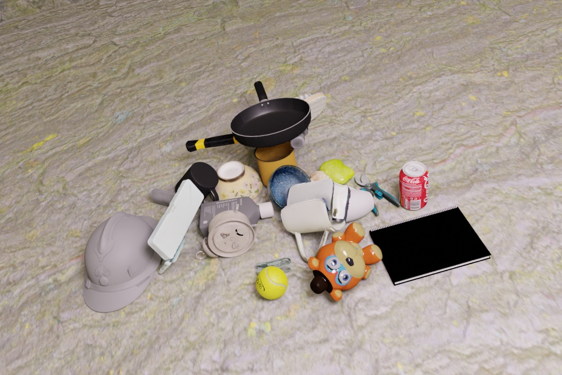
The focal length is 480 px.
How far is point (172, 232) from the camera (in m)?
1.058
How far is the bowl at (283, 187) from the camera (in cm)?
115.7
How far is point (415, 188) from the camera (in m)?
1.047
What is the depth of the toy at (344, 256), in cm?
96.4
